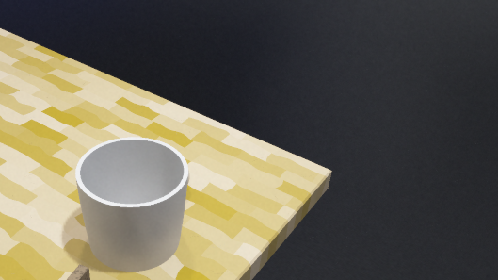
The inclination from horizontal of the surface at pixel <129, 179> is 86 deg.
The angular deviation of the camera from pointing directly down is 55 deg.
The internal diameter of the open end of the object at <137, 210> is 9 cm.
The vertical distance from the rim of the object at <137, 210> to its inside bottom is 8 cm.
